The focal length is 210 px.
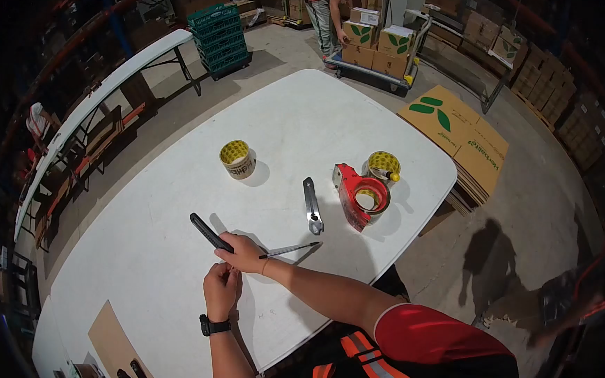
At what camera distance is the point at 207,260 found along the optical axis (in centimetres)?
47.4

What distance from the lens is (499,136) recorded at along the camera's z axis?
2.147 ft

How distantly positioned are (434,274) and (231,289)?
122.9 cm

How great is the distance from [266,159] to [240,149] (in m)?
0.079

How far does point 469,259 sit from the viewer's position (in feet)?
3.489

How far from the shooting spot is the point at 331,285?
1.200 ft

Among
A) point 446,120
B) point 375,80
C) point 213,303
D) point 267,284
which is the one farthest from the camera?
point 375,80

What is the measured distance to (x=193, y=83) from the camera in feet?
6.939

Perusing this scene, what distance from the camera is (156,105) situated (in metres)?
2.029

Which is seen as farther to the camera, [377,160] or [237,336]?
[377,160]

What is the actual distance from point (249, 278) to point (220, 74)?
2.552 meters

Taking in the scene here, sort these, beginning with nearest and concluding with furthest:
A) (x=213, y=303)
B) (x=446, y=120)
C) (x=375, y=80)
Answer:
(x=213, y=303) → (x=446, y=120) → (x=375, y=80)

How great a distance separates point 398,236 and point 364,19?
6.790ft

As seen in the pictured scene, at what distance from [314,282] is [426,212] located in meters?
0.335

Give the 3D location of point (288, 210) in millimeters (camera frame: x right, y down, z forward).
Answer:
(-34, 52, 514)

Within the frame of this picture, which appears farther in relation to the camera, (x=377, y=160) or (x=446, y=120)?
(x=446, y=120)

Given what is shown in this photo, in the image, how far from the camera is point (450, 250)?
1.135 m

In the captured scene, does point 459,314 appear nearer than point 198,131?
No

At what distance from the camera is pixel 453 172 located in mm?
539

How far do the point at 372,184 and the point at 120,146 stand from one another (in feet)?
9.329

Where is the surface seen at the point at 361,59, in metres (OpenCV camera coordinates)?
(0.585, -1.321, 1.826)

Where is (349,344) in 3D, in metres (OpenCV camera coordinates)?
(0.086, 0.293, 0.317)

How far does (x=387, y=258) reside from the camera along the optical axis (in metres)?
0.439
